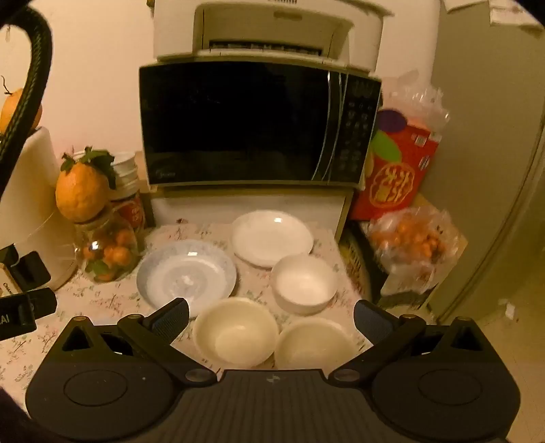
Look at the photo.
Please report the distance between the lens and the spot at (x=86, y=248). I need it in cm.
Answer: 39 centimetres
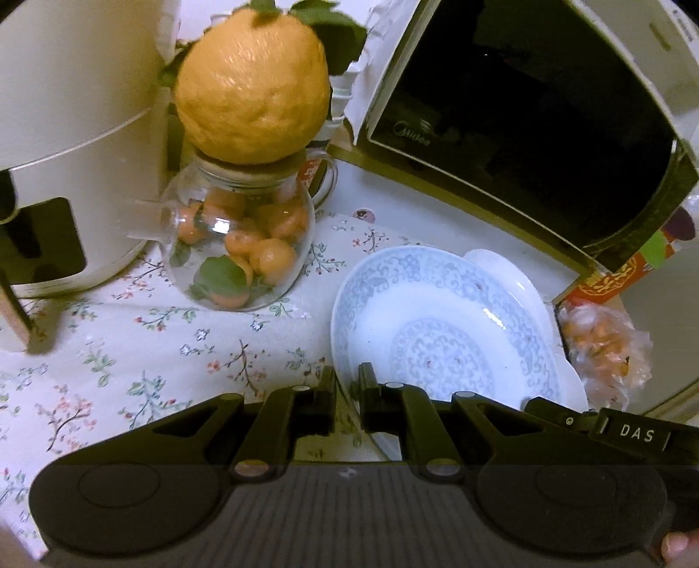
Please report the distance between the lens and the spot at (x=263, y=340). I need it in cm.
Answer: 26 centimetres
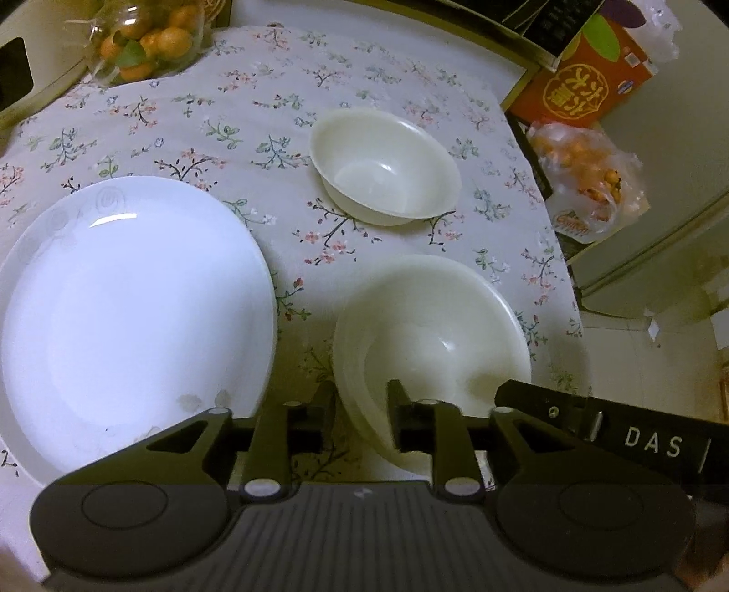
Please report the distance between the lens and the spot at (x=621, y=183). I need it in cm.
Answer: 53 centimetres
